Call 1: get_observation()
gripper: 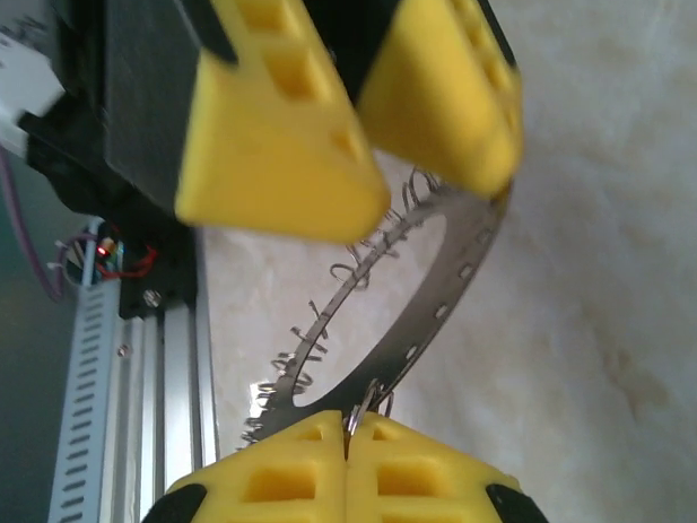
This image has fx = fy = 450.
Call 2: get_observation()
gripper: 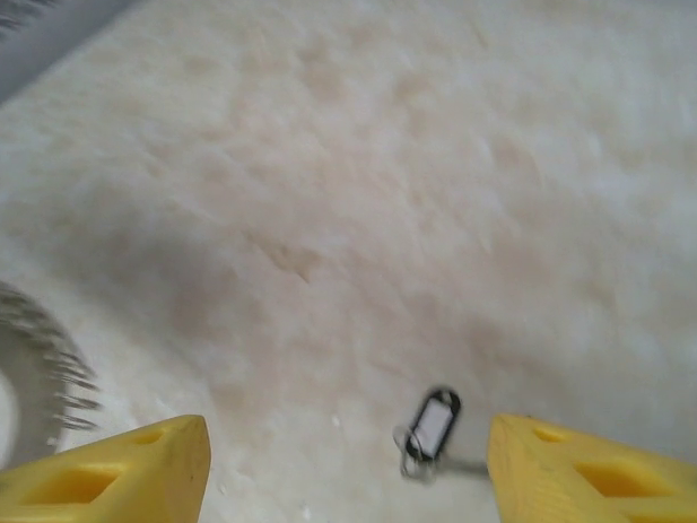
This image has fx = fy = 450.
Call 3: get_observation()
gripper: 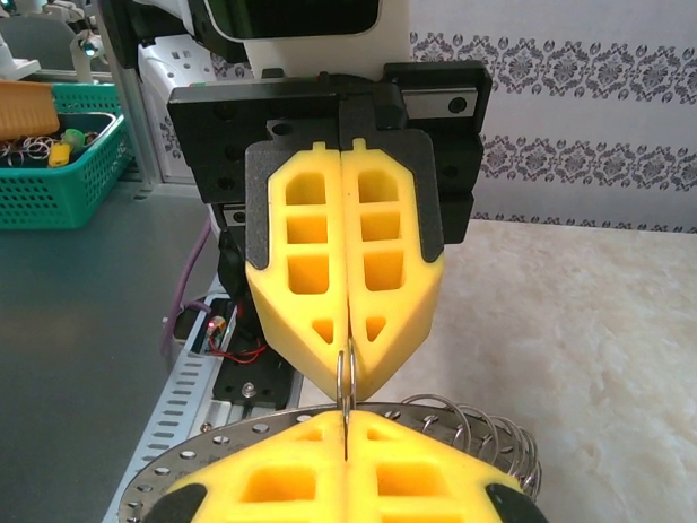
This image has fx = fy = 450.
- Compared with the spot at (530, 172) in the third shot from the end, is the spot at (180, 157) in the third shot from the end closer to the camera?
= yes
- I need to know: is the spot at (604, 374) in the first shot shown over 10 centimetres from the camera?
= yes
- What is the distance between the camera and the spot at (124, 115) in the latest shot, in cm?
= 64.5
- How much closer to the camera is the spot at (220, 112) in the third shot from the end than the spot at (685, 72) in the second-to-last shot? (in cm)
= 31.5
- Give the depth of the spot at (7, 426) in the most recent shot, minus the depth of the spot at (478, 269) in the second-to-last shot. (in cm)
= 5.8
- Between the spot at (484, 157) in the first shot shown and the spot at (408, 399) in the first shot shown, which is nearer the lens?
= spot at (484, 157) in the first shot shown
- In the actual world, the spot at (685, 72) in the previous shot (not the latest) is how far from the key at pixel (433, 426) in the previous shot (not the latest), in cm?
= 37.6
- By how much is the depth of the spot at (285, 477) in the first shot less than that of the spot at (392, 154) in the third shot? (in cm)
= 5.2
